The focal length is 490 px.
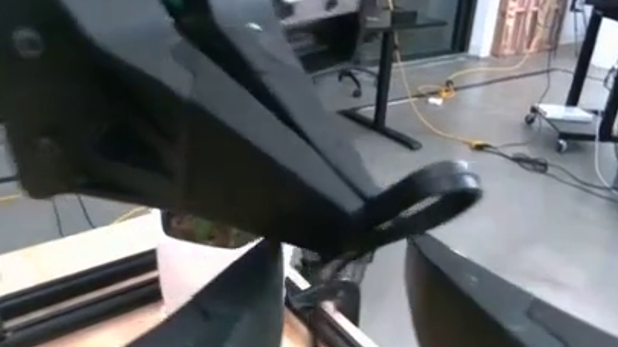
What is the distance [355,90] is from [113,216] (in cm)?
234.2

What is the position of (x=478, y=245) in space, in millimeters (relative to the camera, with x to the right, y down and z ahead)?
(764, 325, 2218)

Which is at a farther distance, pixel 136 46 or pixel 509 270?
pixel 509 270

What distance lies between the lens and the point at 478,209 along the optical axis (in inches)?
98.82

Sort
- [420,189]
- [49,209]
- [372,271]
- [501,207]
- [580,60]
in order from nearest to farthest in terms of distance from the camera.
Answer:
1. [420,189]
2. [372,271]
3. [49,209]
4. [501,207]
5. [580,60]

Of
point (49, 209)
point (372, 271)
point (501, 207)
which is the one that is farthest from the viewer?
point (501, 207)

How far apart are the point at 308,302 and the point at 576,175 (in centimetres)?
284.6

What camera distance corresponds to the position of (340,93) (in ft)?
13.04

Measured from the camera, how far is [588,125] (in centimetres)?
323.7

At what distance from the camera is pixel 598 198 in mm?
2672

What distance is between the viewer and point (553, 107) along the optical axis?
134.46 inches

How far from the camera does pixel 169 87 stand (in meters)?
0.09

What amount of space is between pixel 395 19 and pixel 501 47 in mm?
3097

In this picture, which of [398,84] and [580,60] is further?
[398,84]

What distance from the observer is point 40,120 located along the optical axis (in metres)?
0.10

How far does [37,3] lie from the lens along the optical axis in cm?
9.0

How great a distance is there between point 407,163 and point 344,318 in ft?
8.10

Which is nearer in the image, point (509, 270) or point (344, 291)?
point (344, 291)

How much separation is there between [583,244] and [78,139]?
100.63 inches

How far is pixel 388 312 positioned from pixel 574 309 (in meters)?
0.72

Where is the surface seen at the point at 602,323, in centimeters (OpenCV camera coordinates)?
(107.5, 55.0, 180.1)

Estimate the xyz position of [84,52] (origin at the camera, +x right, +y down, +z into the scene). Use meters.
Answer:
(-0.044, -0.024, 0.095)

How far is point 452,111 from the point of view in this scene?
3.80 metres
